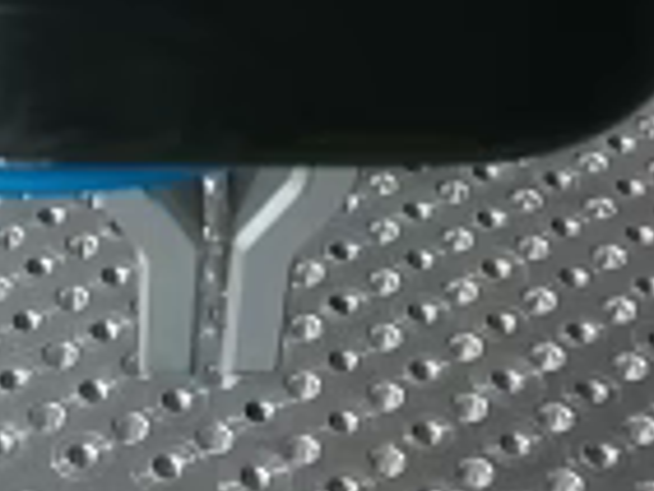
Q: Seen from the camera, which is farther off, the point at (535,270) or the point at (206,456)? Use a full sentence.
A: Out of the point at (535,270) and the point at (206,456), the one further from the camera is the point at (535,270).
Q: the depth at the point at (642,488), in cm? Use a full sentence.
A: The camera depth at the point at (642,488) is 34.3 cm.
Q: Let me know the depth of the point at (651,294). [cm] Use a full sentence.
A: Measured from the camera, the point at (651,294) is 39.5 cm away.
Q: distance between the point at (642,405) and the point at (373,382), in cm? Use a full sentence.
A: A string stretched from the point at (642,405) to the point at (373,382) would measure 6.5 cm.
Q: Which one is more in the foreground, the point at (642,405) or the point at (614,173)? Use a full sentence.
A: Comparing the point at (642,405) with the point at (614,173), the nearer to the camera is the point at (642,405).
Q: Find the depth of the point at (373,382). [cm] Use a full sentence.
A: From where the picture was taken, the point at (373,382) is about 35.3 cm away.
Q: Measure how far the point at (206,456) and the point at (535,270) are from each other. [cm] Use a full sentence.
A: Measured point to point, the point at (206,456) and the point at (535,270) are 11.2 cm apart.
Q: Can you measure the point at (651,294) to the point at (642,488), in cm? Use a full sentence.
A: The real-world distance between the point at (651,294) and the point at (642,488) is approximately 6.9 cm.
